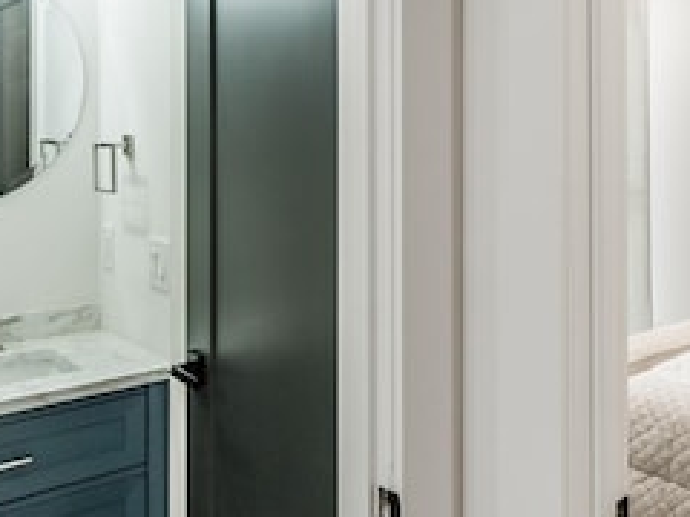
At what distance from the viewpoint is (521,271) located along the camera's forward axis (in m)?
1.16

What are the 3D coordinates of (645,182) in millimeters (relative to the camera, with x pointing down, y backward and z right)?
(-408, -4342, 1632)

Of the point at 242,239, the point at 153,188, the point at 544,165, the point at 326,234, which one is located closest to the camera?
the point at 544,165

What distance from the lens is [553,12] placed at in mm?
1067

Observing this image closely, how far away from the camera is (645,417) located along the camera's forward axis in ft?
7.44

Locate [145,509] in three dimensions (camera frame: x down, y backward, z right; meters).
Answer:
(0.59, -2.24, -0.46)

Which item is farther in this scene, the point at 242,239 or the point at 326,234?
the point at 242,239

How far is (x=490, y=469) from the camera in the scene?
1.27 metres

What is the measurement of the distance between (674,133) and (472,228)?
3.84 m

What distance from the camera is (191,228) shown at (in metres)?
2.05

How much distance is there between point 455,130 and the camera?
1239mm

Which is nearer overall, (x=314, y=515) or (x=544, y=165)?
(x=544, y=165)

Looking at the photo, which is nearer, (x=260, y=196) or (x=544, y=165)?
(x=544, y=165)

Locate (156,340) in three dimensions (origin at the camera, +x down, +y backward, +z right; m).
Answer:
(0.20, -2.41, -0.48)

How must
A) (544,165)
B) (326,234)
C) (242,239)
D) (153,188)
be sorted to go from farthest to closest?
(153,188)
(242,239)
(326,234)
(544,165)

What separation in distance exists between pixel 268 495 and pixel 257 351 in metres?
0.28

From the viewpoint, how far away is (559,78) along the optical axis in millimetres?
1072

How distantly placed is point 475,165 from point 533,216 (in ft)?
0.46

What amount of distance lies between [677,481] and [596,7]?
60.9 inches

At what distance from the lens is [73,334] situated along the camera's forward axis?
106 inches

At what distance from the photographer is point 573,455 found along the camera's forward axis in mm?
1140

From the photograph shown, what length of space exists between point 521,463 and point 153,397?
1249 mm

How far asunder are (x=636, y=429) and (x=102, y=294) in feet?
5.30
